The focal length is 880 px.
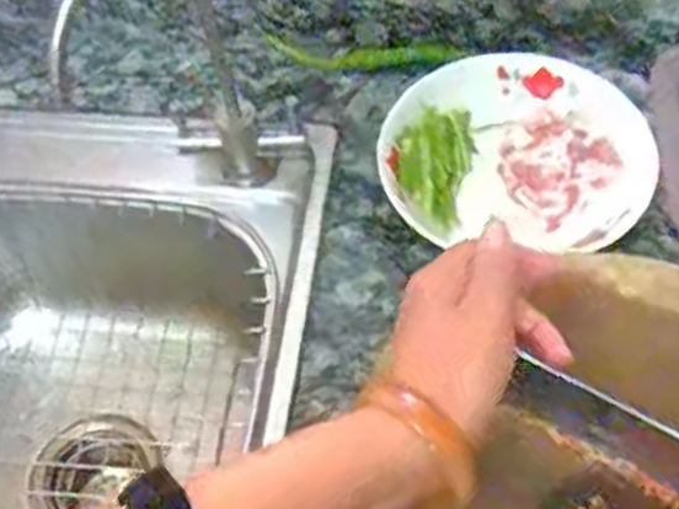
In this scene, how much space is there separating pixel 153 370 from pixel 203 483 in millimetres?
457

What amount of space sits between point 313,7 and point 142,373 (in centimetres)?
33.9

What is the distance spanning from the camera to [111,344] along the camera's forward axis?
762 mm

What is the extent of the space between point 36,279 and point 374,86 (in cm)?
32.2

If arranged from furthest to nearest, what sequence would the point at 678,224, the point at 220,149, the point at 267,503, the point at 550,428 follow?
the point at 220,149 > the point at 678,224 > the point at 550,428 > the point at 267,503

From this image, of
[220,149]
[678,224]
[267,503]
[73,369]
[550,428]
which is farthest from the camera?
[73,369]

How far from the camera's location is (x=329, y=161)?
66.5 cm

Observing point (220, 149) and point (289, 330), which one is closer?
point (289, 330)

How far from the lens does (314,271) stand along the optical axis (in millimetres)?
613

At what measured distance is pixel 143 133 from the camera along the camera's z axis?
2.317 ft

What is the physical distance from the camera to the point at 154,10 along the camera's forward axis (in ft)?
2.36

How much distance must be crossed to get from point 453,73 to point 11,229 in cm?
37.3

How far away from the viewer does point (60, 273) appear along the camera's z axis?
741 millimetres

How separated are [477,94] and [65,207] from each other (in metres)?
0.34

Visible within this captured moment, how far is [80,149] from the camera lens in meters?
0.71

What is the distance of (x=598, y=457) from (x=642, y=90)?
1.154ft

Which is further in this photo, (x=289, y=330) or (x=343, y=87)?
(x=343, y=87)

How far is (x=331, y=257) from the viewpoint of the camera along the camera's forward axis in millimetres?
615

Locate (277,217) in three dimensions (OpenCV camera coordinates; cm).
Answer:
(-4.6, -2.8, 65.8)

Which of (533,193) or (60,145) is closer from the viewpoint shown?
(533,193)

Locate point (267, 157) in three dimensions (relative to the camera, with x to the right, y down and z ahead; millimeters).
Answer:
(-54, -73, 665)

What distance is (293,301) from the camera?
1.976 ft

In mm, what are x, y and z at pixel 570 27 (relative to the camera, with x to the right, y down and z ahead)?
(179, -176, 685)
